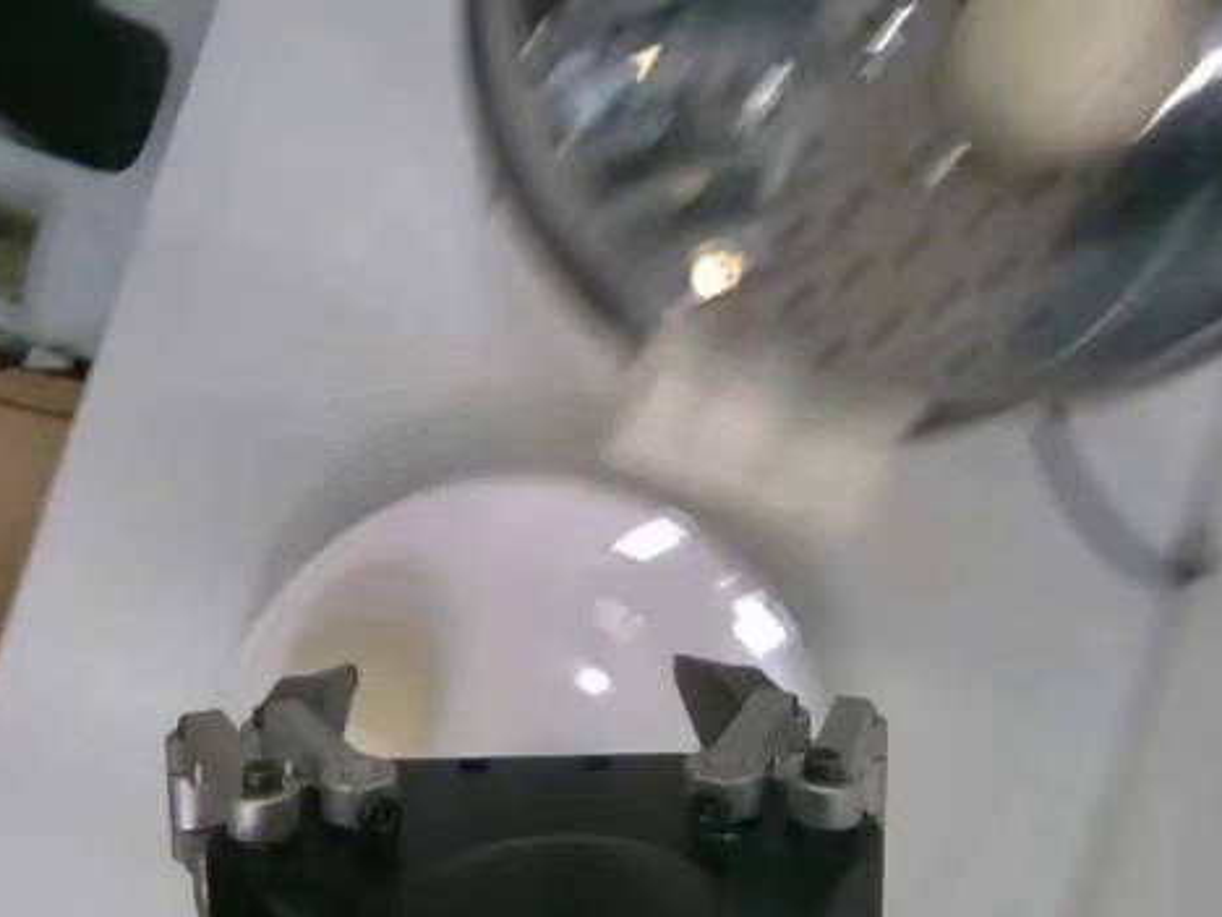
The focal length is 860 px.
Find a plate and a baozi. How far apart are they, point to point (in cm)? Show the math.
Plate: at (570, 565), depth ≈ 44.8 cm
Baozi: at (1069, 69), depth ≈ 28.8 cm
Offset in the image plane ≈ 23.8 cm
Depth offset = 44.8 - 28.8 = 16.0 cm
Straight-line distance = √(offset in the image plane² + depth offset²) = √(23.8² + 16.0²) = 28.7 cm
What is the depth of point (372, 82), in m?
0.46
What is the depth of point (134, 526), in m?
0.45
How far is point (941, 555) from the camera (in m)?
0.47
